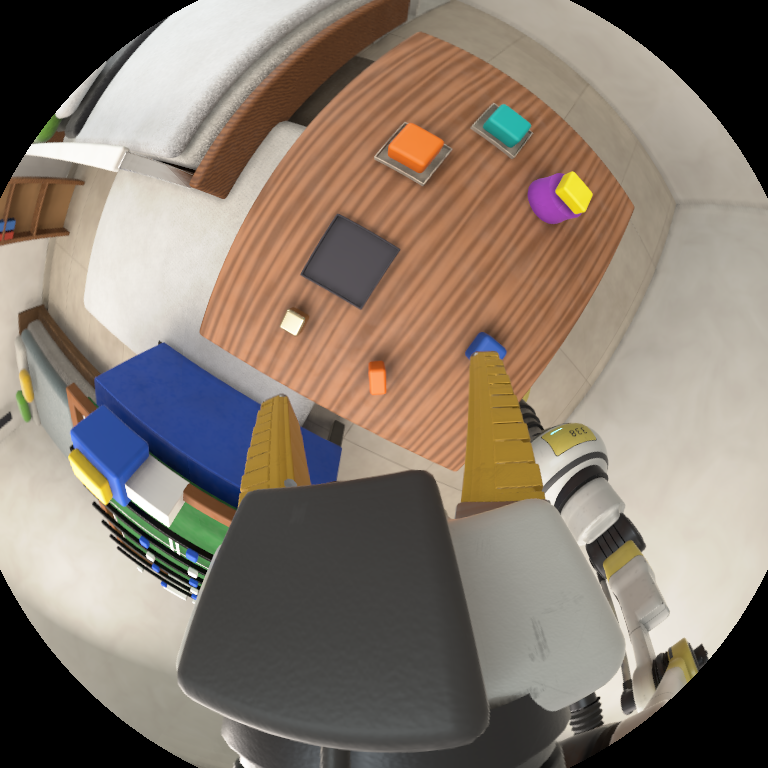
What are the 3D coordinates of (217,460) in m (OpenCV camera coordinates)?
(-0.595, 0.273, 0.757)

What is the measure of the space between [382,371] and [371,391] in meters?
0.043

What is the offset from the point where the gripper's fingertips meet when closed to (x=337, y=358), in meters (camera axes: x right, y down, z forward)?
(-0.086, -0.053, 0.312)

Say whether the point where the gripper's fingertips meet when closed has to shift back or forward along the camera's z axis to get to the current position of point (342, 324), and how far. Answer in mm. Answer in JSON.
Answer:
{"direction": "forward", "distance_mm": 286}

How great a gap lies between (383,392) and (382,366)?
1.82 inches

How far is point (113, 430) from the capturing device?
45.7 centimetres

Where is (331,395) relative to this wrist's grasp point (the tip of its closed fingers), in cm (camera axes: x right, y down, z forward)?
(-10.4, 1.8, 34.3)

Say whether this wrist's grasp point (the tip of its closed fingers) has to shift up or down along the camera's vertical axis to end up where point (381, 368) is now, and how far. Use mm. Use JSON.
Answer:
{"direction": "up", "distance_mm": 32}

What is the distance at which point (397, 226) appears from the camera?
38.6 centimetres

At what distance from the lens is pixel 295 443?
122mm

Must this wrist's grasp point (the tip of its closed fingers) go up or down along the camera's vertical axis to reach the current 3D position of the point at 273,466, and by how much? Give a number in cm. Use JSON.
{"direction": "down", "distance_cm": 2.8}

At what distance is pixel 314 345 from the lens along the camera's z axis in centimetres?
46.9

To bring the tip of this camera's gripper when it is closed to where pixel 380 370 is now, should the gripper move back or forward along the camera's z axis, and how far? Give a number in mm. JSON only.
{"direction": "forward", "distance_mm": 272}

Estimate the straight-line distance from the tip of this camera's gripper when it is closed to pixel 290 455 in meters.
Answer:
0.082

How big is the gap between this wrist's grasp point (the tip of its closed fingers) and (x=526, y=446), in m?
0.110

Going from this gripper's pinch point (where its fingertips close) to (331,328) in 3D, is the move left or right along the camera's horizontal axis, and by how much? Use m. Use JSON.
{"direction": "left", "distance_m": 0.094}

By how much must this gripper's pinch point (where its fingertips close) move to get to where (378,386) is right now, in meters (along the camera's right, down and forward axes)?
(-0.007, -0.001, 0.283)

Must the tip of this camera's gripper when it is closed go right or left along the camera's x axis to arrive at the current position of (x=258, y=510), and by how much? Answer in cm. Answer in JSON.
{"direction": "left", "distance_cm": 1.6}

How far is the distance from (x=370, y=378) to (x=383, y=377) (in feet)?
0.074

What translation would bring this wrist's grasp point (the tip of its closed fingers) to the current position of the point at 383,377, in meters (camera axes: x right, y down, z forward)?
(0.002, -0.016, 0.277)
